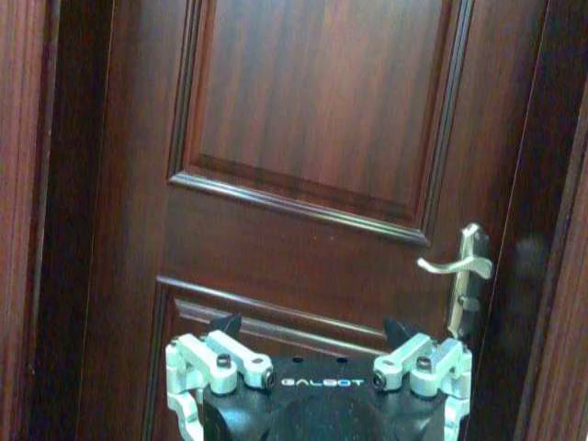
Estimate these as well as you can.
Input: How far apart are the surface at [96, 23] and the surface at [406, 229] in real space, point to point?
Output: 0.539 m
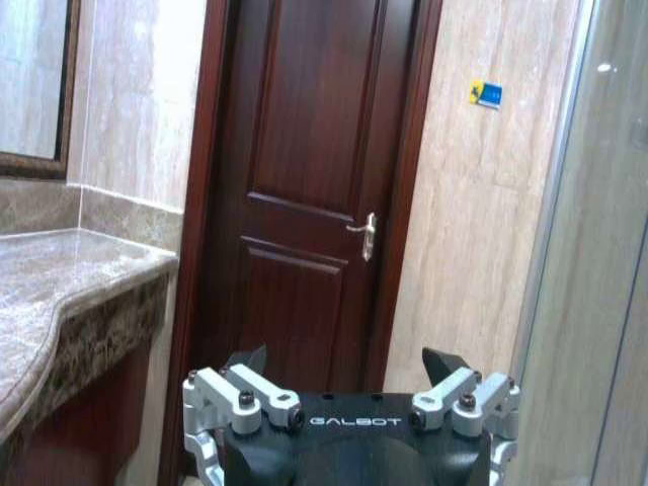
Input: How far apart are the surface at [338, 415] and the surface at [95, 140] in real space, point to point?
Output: 1.400 m
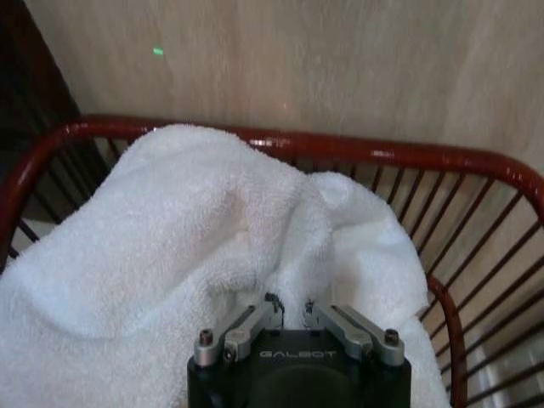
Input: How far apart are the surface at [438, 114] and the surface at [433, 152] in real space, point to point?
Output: 0.023 m
